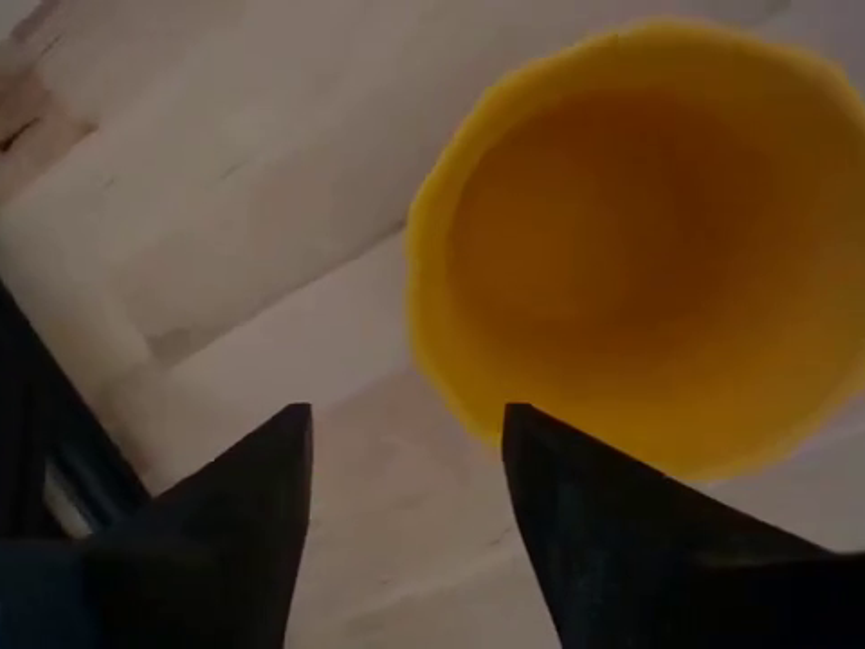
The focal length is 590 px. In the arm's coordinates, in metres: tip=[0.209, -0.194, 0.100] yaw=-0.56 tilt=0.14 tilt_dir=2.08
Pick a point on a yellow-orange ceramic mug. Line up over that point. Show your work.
Yellow-orange ceramic mug: pixel (665, 222)
Where the gripper would land: (428, 298)
Gap right in the picture ≈ 0.073 m
Gap up in the picture ≈ 0.030 m
Picture right, in the arm's axes = (cos(yaw), sin(yaw)) = (cos(-0.56), sin(-0.56)) = (0.847, -0.531)
Picture up, in the arm's axes = (-sin(yaw), cos(yaw)) = (0.531, 0.847)
Move = gap right × picture right + gap up × picture up = 0.073 × (0.847, -0.531) + 0.030 × (0.531, 0.847) = (0.078, -0.013) m
New position = tip + move = (0.209, -0.194) + (0.078, -0.013) = (0.287, -0.207) m
Length of the move = √(0.078² + (-0.013)²) = 0.079 m
Lined up before the move (within 0.02 m)? 0.079 ≥ 0.02, so no
